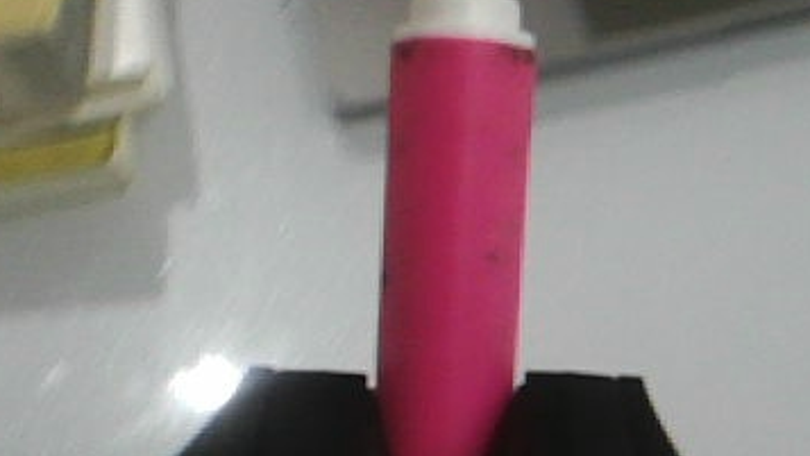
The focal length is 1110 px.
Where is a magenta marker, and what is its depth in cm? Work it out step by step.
Position in the image: (463, 62)
Endpoints: (381, 391), (510, 397)
Apparent size = sqrt((510 - 381)**2 + (397 - 391)**2) = 129 px
Actual size ~ 1.3 cm
Depth = focal length * actual size / apparent size = 1110 * 1.3 / 129 = 11.2 cm
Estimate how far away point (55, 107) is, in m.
0.313
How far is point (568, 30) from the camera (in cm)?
35.8
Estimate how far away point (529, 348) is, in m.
0.310
